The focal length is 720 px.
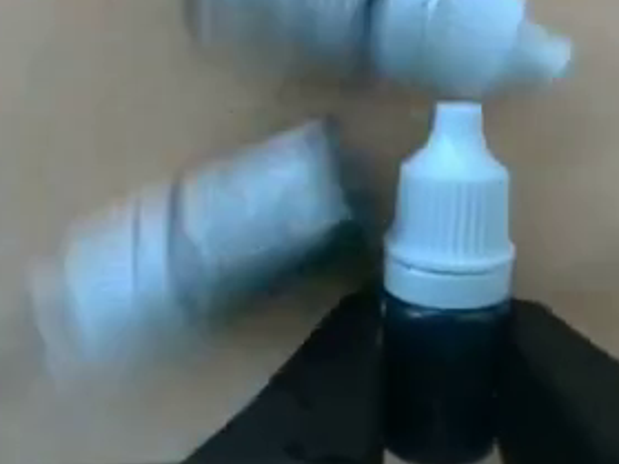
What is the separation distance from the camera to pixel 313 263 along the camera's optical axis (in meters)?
0.105

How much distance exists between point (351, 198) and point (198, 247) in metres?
0.023

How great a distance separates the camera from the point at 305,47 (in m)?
0.095

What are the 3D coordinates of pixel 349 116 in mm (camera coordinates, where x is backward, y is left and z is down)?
(-103, -6, -17)

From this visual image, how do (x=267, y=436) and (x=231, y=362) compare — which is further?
(x=231, y=362)

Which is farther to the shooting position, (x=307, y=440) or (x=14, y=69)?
(x=14, y=69)

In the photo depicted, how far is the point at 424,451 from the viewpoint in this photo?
0.302 feet

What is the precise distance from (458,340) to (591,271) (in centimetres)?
3.2

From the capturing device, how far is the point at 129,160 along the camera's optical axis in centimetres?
10.9

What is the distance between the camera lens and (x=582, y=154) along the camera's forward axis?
10.2cm

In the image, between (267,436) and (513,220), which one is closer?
(267,436)

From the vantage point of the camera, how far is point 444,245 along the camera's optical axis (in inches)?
3.36

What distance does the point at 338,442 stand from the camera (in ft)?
0.208

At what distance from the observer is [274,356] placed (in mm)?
114

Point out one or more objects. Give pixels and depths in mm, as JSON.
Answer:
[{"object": "dark white-capped vial", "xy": [447, 269], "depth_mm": 85}, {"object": "white cap", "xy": [453, 216], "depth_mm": 84}]

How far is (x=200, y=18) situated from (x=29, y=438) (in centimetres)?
7.3

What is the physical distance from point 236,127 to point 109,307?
0.100 ft

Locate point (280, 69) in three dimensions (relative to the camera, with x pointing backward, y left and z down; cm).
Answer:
(-10.3, 0.4, -2.3)
